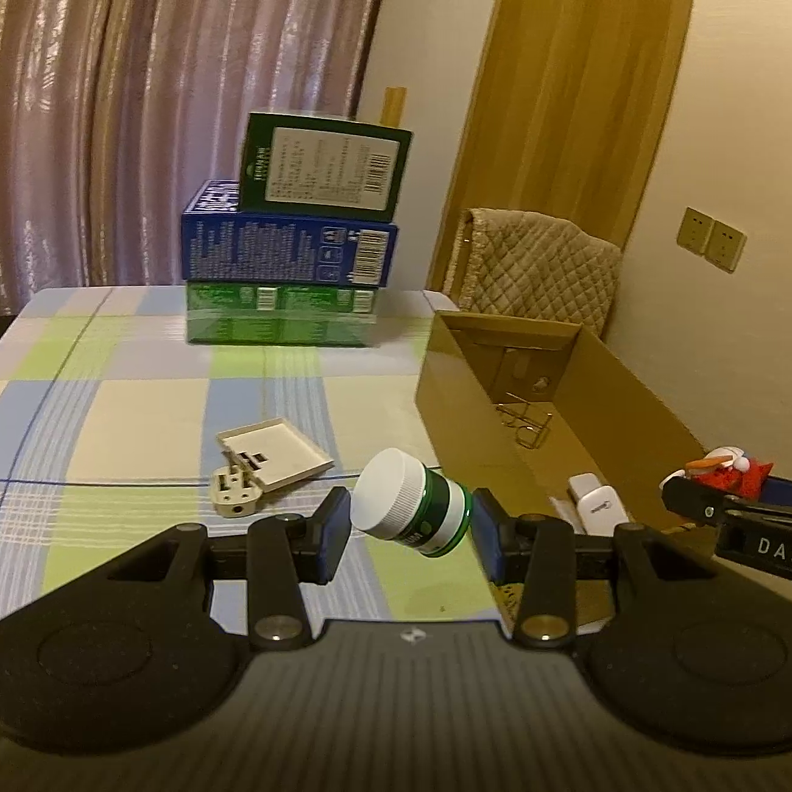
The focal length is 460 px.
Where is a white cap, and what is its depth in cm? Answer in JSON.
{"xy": [387, 493], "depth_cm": 14.0}
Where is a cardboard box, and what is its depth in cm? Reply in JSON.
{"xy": [225, 243], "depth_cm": 51.2}
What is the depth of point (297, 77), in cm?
118.1
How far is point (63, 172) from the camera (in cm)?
104.7
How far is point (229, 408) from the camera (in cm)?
49.6
